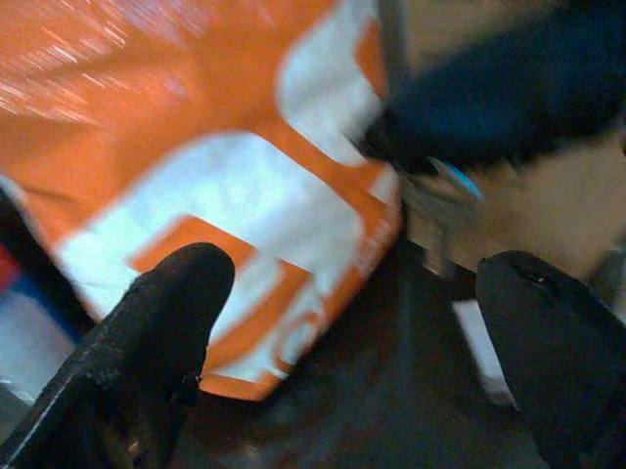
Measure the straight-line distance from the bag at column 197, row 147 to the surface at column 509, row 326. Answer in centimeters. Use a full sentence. A straight line from the bag at column 197, row 147 to the surface at column 509, row 326 would be 21.3 centimeters long.
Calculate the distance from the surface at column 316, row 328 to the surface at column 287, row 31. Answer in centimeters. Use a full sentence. The surface at column 316, row 328 and the surface at column 287, row 31 sit about 25.4 centimeters from each other.
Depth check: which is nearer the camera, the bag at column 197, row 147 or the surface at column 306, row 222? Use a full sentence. Checking the bag at column 197, row 147 against the surface at column 306, row 222, the one with less depth is the bag at column 197, row 147.
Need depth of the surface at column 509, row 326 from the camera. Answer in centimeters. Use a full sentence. The surface at column 509, row 326 is at a depth of 8.5 centimeters.
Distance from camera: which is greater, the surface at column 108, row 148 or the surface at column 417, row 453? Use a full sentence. Out of the surface at column 108, row 148 and the surface at column 417, row 453, the one further from the camera is the surface at column 417, row 453.
